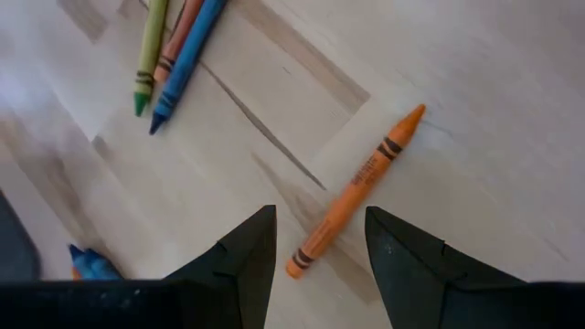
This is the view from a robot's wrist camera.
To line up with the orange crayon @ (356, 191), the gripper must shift right.
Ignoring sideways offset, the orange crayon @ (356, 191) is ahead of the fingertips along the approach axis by 0.018 m.
